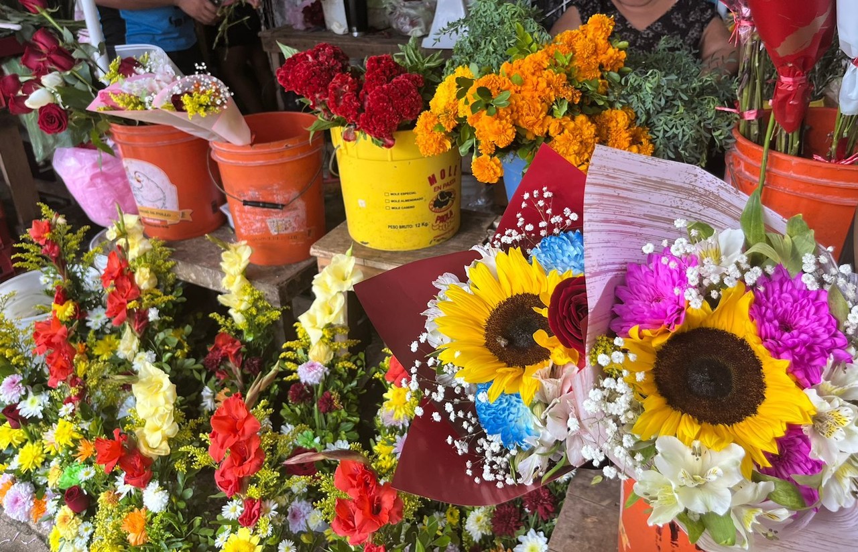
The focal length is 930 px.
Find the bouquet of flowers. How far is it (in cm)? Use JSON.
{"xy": [536, 104], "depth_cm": 161.8}
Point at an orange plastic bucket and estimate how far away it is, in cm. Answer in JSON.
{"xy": [275, 186], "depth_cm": 209.2}
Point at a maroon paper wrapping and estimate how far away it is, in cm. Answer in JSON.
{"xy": [408, 323], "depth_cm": 127.1}
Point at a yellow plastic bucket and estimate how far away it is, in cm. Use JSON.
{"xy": [398, 192], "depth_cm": 190.8}
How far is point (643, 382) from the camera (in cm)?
107.9
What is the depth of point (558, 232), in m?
1.197
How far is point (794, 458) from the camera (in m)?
1.062
